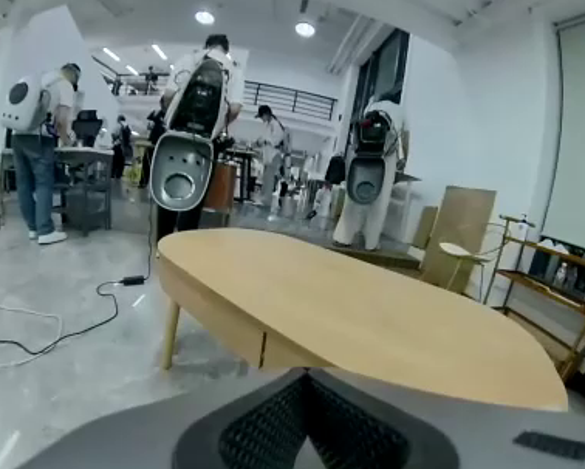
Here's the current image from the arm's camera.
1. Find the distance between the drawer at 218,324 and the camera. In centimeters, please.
The drawer at 218,324 has a depth from the camera of 41 centimeters.
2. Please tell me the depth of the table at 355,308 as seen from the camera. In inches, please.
Along the camera's viewing axis, the table at 355,308 is 15 inches out.
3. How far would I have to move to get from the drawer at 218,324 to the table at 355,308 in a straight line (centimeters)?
Between the drawer at 218,324 and the table at 355,308, the distance is 25 centimeters.
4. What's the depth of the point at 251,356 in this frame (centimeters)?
The point at 251,356 has a depth from the camera of 36 centimeters.
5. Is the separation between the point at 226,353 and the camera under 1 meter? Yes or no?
yes
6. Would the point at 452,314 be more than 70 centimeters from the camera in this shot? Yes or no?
no
